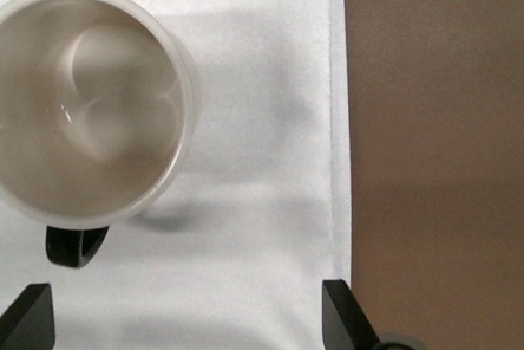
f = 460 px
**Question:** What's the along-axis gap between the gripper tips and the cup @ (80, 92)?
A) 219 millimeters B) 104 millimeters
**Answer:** B) 104 millimeters

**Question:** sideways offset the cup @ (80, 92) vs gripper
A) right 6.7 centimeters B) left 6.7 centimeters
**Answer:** B) left 6.7 centimeters

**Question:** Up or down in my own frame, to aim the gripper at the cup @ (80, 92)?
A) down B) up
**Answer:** B) up

